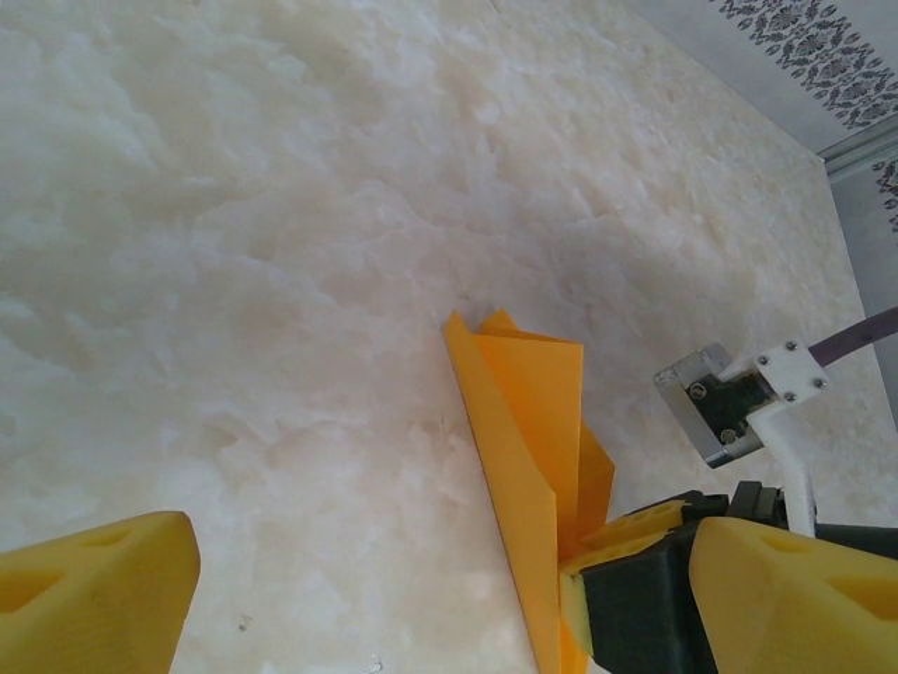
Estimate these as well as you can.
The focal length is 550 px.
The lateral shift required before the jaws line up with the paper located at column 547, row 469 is 47 mm to the right.
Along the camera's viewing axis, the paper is 247 mm out.
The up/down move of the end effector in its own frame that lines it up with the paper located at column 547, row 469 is 88 mm down.
